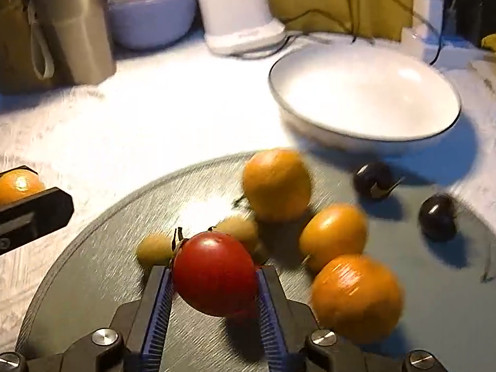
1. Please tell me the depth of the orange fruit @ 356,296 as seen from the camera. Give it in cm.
12.1
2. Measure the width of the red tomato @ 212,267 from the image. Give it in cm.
3.0
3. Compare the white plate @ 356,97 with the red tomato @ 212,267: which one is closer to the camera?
red tomato
